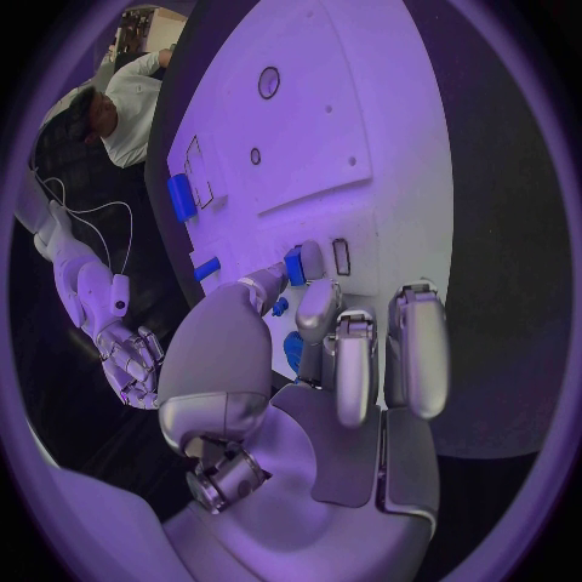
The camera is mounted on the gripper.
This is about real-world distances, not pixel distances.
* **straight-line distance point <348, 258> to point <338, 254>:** 8 mm
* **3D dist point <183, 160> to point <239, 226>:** 156 mm
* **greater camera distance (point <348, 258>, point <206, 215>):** point <206, 215>
